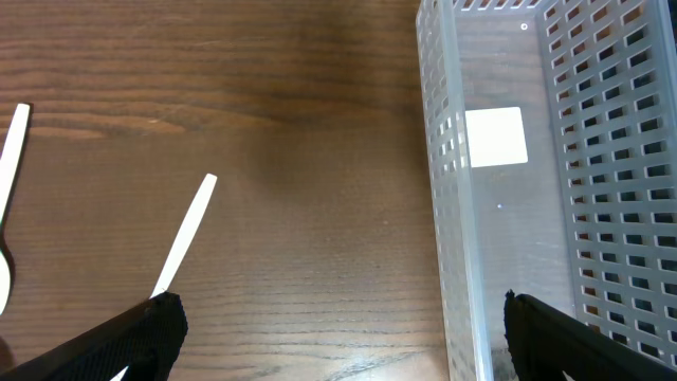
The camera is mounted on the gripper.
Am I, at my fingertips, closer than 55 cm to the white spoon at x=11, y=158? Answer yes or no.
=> yes
